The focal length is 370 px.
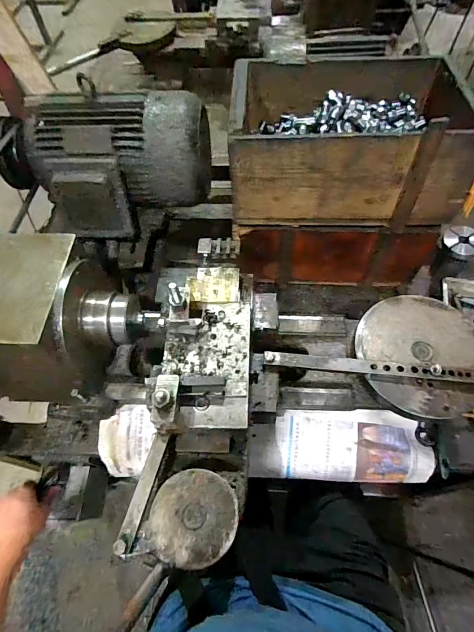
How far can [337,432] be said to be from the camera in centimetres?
57.8

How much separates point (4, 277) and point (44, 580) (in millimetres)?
1138

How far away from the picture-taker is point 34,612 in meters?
1.07

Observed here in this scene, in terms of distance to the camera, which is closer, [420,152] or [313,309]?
[420,152]

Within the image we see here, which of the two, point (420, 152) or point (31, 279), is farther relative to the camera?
point (420, 152)

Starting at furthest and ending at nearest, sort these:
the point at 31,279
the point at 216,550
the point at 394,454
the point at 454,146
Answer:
the point at 394,454, the point at 454,146, the point at 31,279, the point at 216,550

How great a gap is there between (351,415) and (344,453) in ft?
0.19

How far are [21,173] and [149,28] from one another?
0.70m

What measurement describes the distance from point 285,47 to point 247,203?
1.637 ft

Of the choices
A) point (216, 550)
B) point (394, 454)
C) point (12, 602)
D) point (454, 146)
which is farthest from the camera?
point (12, 602)

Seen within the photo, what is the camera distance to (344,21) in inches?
38.13

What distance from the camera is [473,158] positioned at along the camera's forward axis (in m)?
0.51

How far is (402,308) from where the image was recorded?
0.55 m

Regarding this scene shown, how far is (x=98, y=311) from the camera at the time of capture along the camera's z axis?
0.45m

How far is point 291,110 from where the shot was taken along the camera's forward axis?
666mm

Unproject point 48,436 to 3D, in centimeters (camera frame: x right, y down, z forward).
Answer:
(-33.5, 21.5, 64.6)

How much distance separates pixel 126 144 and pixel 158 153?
0.170ft

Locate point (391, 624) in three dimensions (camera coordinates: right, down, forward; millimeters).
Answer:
(215, 429, 489)

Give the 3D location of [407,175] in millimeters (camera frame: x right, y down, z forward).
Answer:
(243, -198, 526)

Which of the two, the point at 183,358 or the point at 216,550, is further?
the point at 183,358

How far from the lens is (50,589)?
1100 mm

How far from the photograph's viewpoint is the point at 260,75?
2.138 ft

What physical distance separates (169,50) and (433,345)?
1.17m
